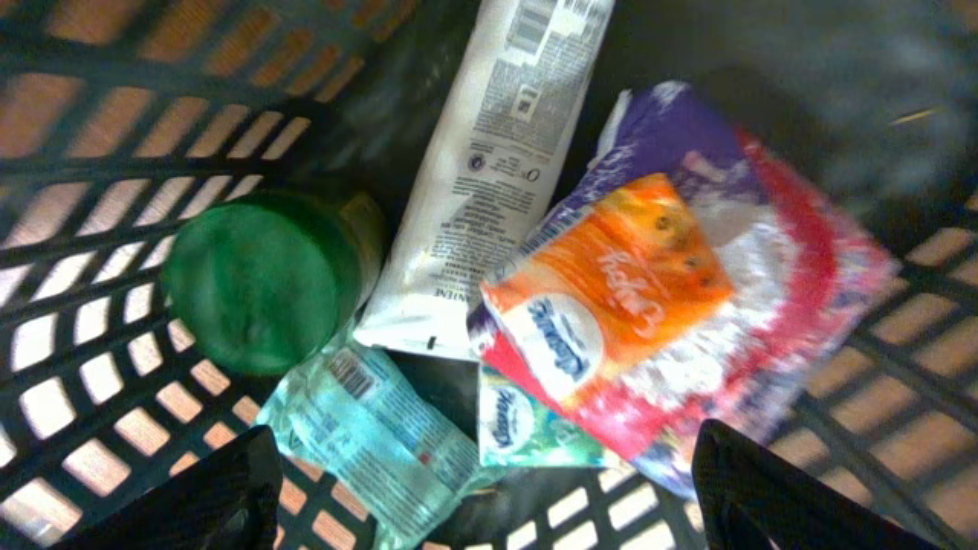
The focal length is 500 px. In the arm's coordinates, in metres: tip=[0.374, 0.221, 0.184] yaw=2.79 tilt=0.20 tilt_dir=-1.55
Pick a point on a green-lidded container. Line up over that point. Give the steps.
Green-lidded container: pixel (277, 257)
Where the gripper would land: (505, 312)
Gap right in the image ≈ -0.077 m
Gap up in the image ≈ 0.019 m
Image right, in the arm's axes = (cos(yaw), sin(yaw)) = (cos(2.79), sin(2.79)) = (-0.939, 0.344)
Image up, in the arm's axes = (-sin(yaw), cos(yaw)) = (-0.344, -0.939)
Move = gap right × image right + gap up × image up = -0.077 × (-0.939, 0.344) + 0.019 × (-0.344, -0.939) = (0.066, -0.044) m
Goal = tip + move = (0.374, 0.221) + (0.066, -0.044) = (0.440, 0.177) m
Length of the move = √(0.066² + (-0.044)²) = 0.079 m
Lined up before moving (within 0.02 m)? 0.079 ≥ 0.02, so no
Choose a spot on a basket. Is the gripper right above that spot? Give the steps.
Basket: pixel (181, 101)
Where the gripper would land: (505, 312)
Gap right in the image ≈ -0.105 m
Gap up in the image ≈ 0.069 m
Image right, in the arm's axes = (cos(yaw), sin(yaw)) = (cos(2.79), sin(2.79)) = (-0.939, 0.344)
Image up, in the arm's axes = (-sin(yaw), cos(yaw)) = (-0.344, -0.939)
Move = gap right × image right + gap up × image up = -0.105 × (-0.939, 0.344) + 0.069 × (-0.344, -0.939) = (0.075, -0.101) m
Goal = tip + move = (0.374, 0.221) + (0.075, -0.101) = (0.449, 0.120) m
Length of the move = √(0.075² + (-0.101)²) = 0.126 m
Lined up (within 0.02 m)? 0.126 ≥ 0.02, so no
